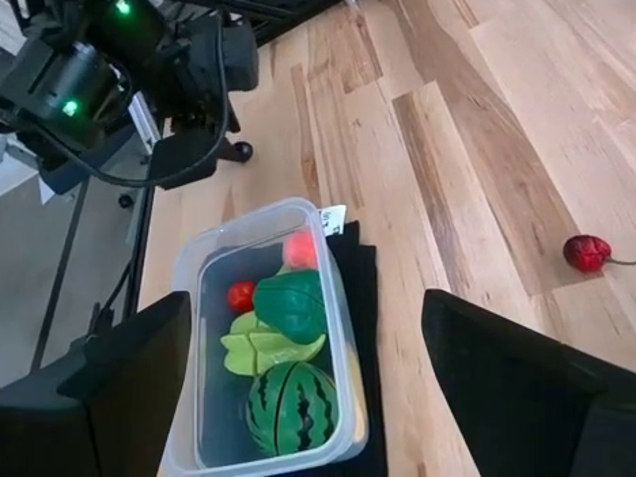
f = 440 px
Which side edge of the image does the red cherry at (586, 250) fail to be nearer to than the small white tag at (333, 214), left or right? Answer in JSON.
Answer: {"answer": "left"}
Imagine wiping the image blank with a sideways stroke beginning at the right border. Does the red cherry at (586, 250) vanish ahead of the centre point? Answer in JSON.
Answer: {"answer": "yes"}
